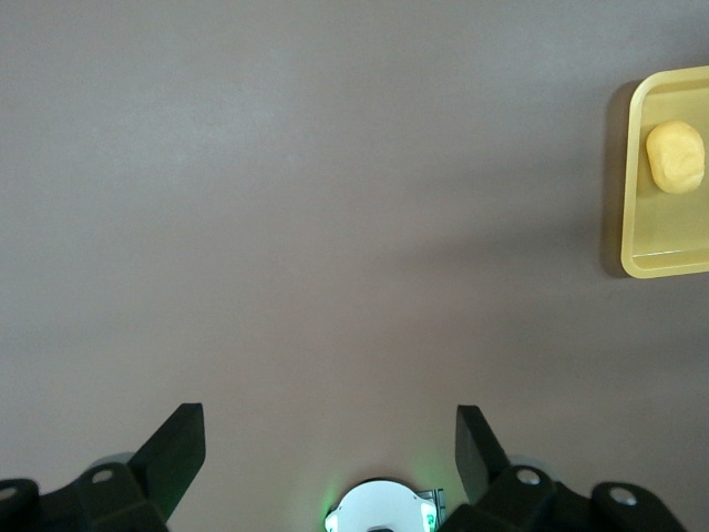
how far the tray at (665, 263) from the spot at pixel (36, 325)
~35.2 inches
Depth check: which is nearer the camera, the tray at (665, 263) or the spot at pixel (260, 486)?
The tray at (665, 263) is nearer.
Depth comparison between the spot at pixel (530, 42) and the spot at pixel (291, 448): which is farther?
My answer is the spot at pixel (291, 448).
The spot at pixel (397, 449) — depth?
Close to 26.6 inches.
